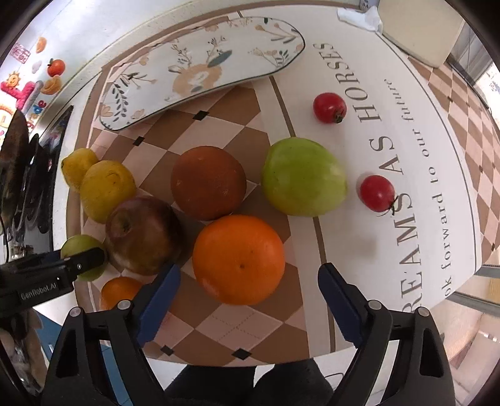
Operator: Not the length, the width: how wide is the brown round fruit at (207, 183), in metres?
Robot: Maybe 0.052 m.
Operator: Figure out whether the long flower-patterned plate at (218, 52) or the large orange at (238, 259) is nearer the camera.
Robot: The closer one is the large orange.
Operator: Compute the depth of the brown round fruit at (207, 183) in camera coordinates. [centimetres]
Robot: About 11.7 cm from the camera.
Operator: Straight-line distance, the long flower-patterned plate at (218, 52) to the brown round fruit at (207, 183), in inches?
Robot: It's about 7.9 in.
